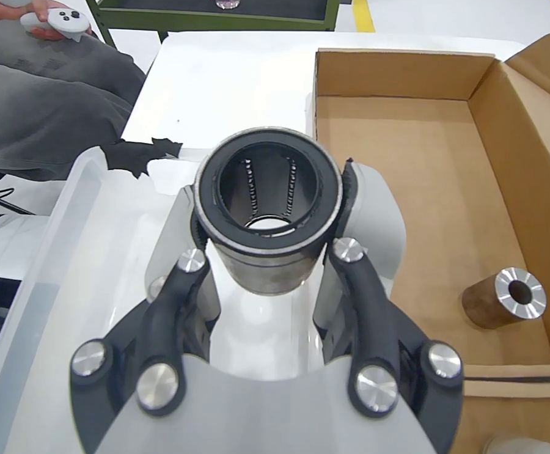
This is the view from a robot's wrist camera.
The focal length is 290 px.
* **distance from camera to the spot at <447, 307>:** 0.261m.
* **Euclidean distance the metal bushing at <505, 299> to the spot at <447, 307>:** 0.055m.
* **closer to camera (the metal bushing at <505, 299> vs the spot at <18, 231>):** The metal bushing at <505, 299>.
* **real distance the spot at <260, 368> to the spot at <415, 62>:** 0.360m.
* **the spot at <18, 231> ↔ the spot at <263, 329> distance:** 0.587m.
